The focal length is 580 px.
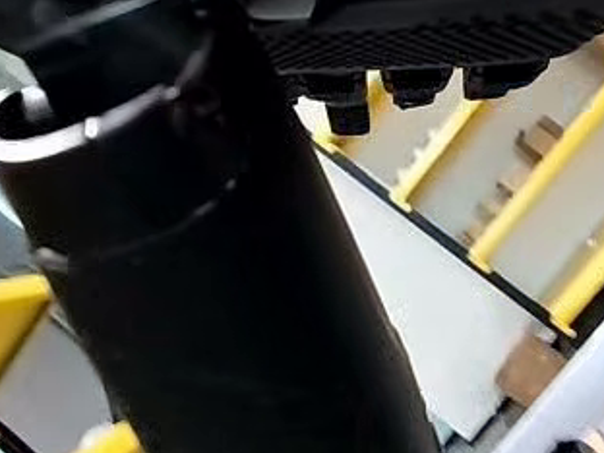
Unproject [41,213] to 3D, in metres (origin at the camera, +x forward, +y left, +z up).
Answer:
(0.054, 0.024, 0.001)

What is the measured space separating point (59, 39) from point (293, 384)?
0.129 feet

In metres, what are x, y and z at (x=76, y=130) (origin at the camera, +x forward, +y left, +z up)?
(0.052, 0.019, 0.008)

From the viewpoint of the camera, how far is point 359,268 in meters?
0.066

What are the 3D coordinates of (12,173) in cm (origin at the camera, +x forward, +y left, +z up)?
(5.3, 2.5, 0.5)

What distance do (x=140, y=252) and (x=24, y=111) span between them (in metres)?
0.018

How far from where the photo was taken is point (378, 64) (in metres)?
0.081

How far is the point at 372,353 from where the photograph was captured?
0.214ft

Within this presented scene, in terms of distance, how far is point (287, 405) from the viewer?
0.199 ft

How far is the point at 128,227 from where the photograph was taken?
0.053 meters

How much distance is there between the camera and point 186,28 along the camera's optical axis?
5.3cm

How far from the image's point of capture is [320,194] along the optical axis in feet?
0.201

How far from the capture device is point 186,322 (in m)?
0.056

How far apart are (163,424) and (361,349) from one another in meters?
0.022

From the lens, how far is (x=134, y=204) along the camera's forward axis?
0.053m
